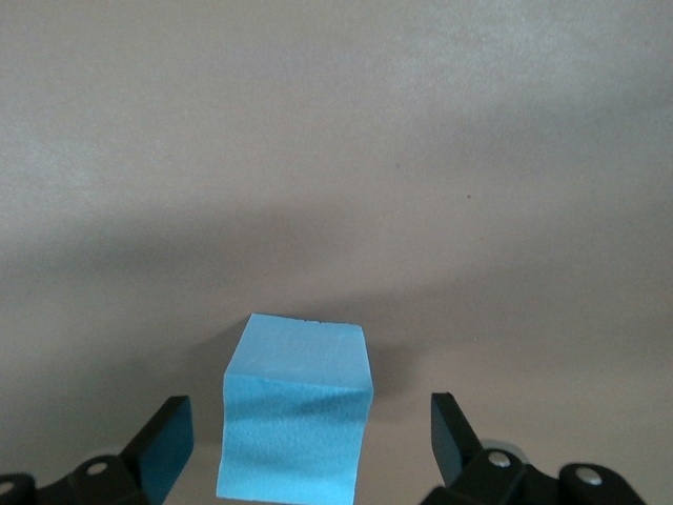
The lateral and vertical move bringing the gripper in line with the blue block is 0.2 inches left and 0.5 inches up.
